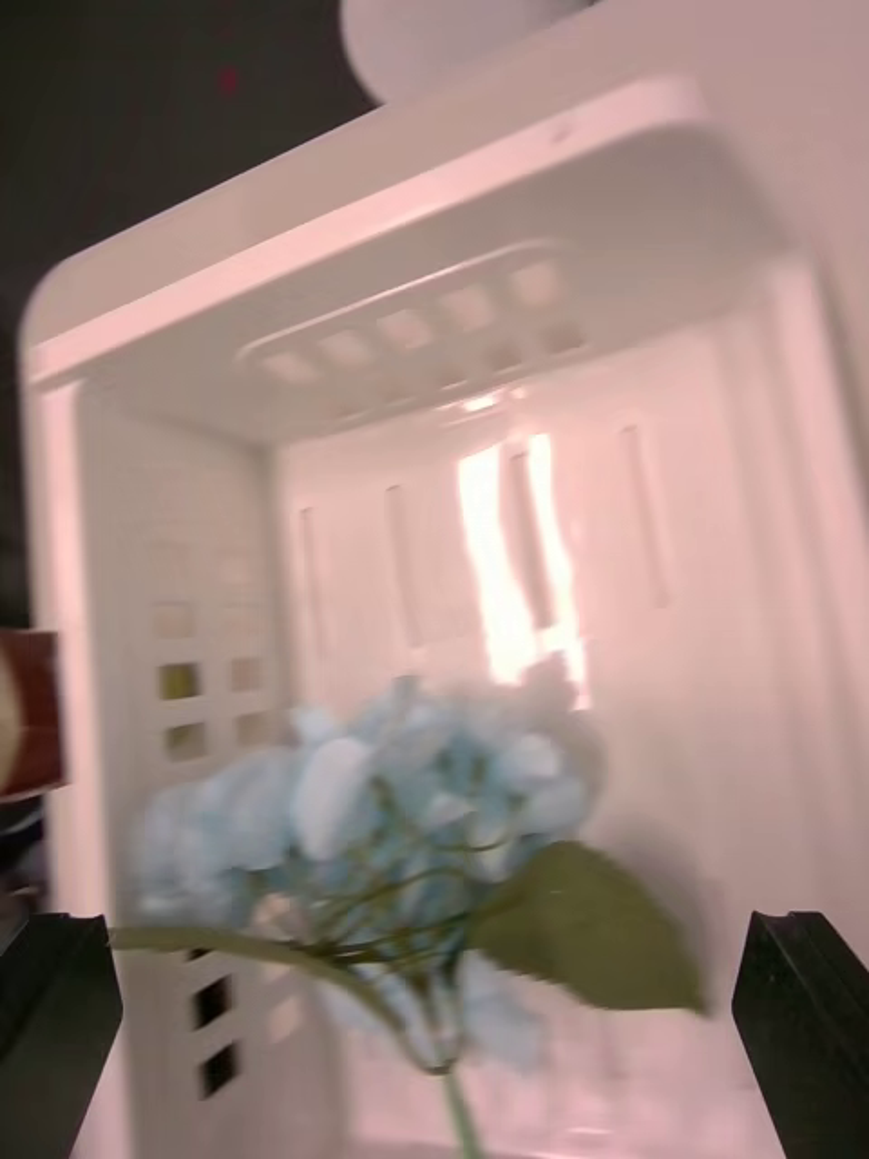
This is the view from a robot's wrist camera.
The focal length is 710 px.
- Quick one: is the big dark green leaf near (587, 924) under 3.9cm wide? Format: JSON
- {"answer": false}
